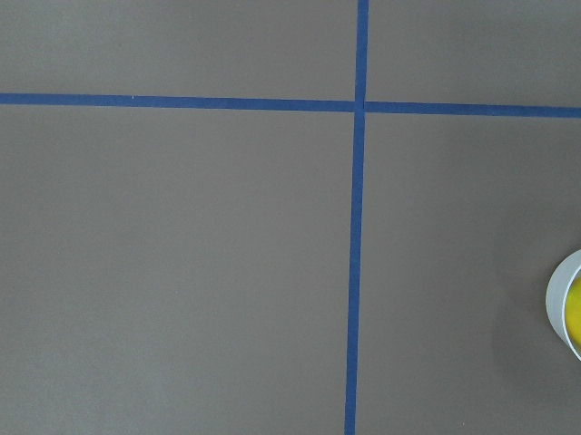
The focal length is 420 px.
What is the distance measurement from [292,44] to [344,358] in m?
0.293

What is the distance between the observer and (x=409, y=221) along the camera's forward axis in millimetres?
388

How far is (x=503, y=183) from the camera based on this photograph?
1.262 ft

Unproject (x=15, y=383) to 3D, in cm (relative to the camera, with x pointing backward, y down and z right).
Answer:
(-40.0, 15.7, -26.2)

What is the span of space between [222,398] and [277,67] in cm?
31.2

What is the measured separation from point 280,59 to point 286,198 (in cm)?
12.6

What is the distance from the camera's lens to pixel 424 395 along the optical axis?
0.396 metres

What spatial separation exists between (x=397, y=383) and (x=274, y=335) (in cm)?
12.4

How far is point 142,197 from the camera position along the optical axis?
0.390 m

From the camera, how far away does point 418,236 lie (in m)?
0.388

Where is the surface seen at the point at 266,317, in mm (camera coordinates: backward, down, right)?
(-394, 92, -22)

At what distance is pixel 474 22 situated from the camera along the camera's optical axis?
37.8 centimetres

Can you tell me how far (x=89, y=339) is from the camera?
0.397 m

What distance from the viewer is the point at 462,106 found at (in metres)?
0.382

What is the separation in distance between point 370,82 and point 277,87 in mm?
85

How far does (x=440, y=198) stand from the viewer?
1.267 ft

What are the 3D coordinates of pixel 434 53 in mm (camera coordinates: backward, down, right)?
(-380, -150, 130)

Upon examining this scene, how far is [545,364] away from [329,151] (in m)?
0.284
